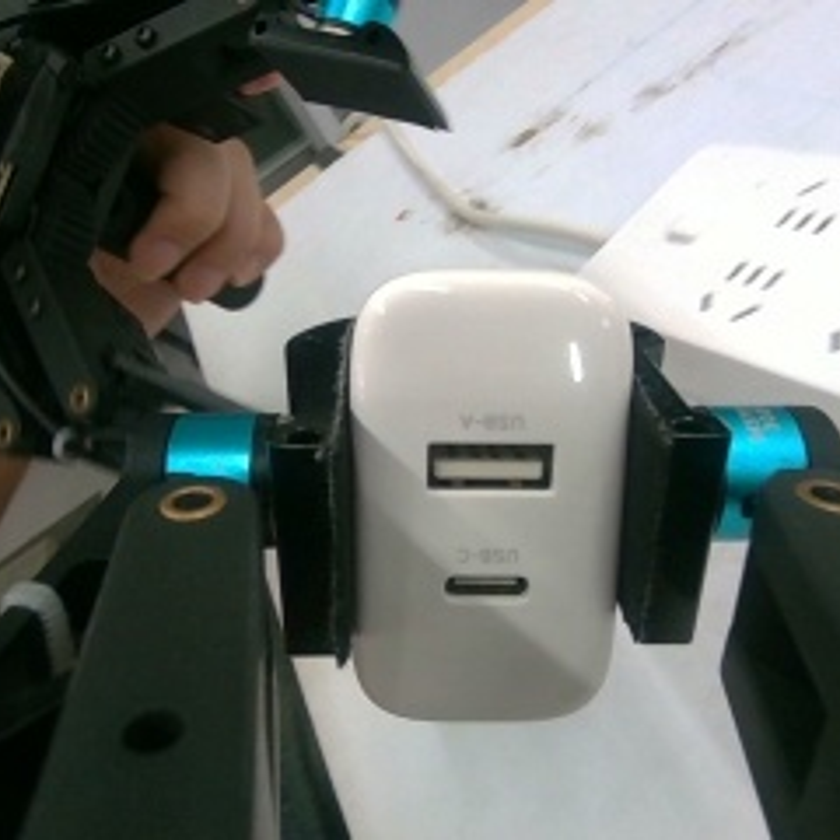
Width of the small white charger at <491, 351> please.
roughly 0.034 m
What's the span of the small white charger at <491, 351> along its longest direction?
roughly 0.060 m
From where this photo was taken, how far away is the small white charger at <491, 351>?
roughly 0.095 m
